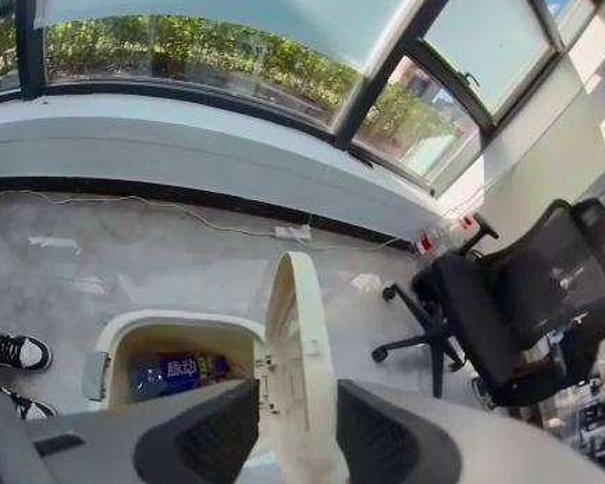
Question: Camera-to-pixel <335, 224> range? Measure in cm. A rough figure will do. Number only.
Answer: 119

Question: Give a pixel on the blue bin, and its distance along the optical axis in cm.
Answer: not in view

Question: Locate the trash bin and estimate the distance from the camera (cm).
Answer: <170, 326>, 27 cm

